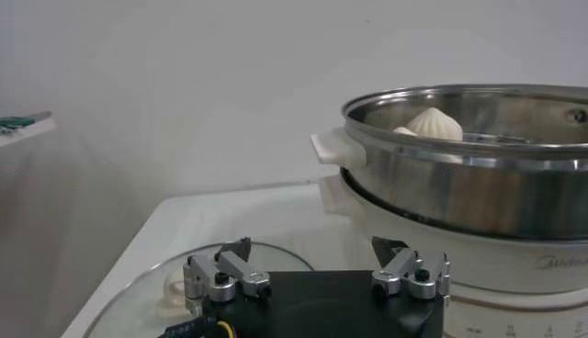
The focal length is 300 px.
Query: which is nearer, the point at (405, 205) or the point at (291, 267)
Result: The point at (405, 205)
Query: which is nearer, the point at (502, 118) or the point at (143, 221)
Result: The point at (502, 118)
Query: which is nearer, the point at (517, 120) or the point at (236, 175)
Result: The point at (517, 120)
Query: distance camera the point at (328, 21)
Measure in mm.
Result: 563 mm
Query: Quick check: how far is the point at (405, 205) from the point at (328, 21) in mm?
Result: 435 mm
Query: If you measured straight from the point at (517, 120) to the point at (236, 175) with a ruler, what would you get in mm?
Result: 519 mm
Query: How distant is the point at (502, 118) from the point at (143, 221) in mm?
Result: 734 mm
